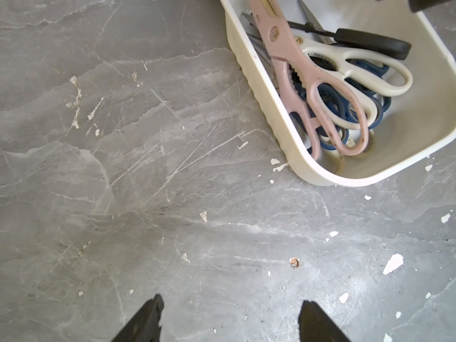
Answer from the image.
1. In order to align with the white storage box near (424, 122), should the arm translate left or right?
right
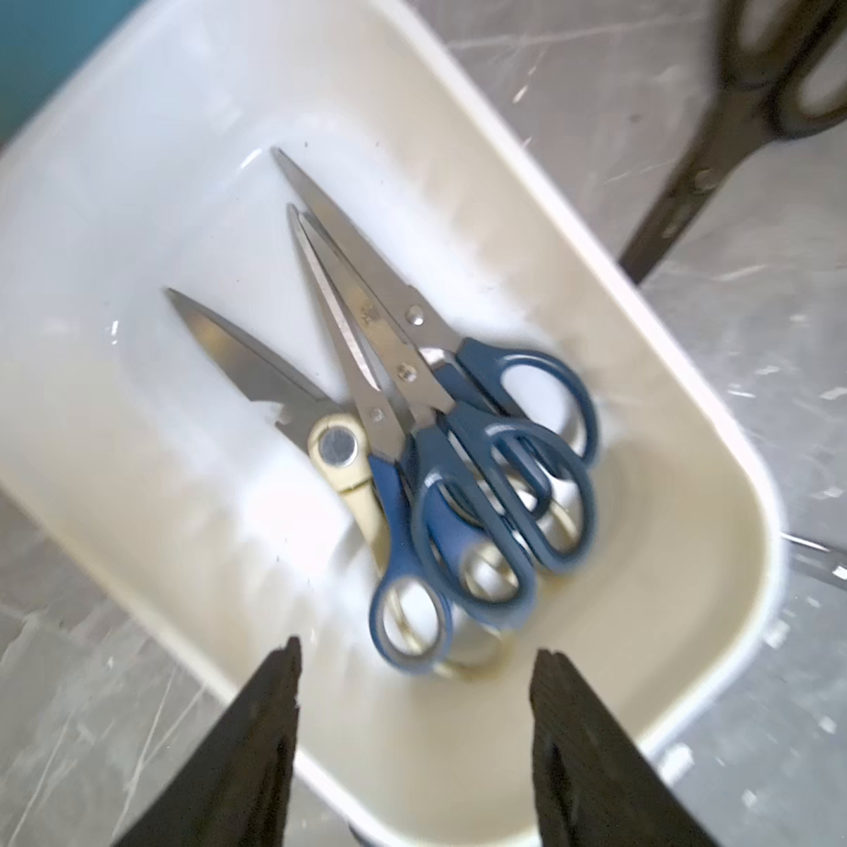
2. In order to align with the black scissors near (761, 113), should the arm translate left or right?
right
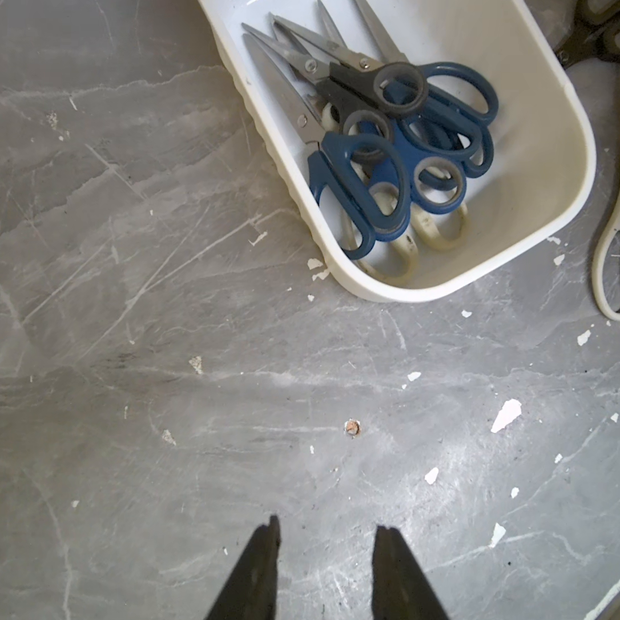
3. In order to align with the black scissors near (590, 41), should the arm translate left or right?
right
